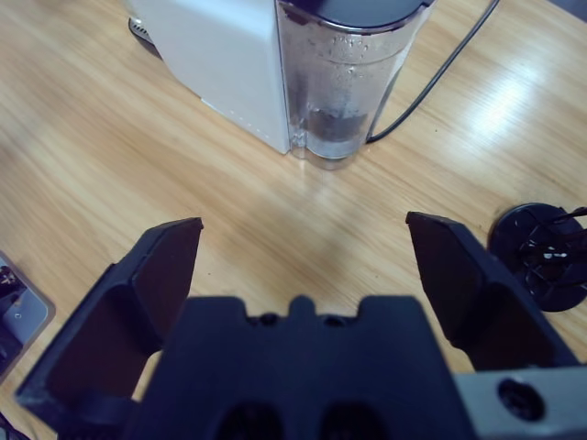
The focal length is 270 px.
**Question:** Depth reading at the black stand located at x=541, y=242? Reply in plain English.
**Answer:** 27.0 cm.

**Question:** What is the depth value of the point at x=28, y=224? Reply in plain English.
**Answer:** Close to 29.0 cm.

**Question:** Say which is nearer to the lens: the point at x=315, y=27 or the point at x=211, y=123. Reply in plain English.
**Answer:** The nearer one is the point at x=315, y=27.

